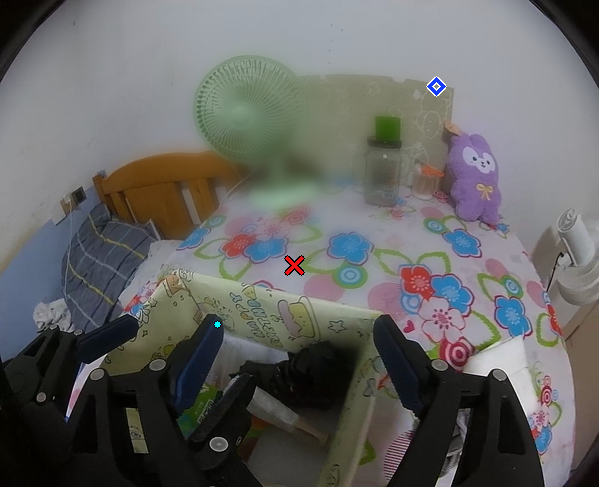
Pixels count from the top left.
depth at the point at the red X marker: 34.3 cm.
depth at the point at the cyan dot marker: 10.5 cm.
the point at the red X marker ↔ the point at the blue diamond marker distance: 52.1 cm.
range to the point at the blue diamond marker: 35.2 cm.
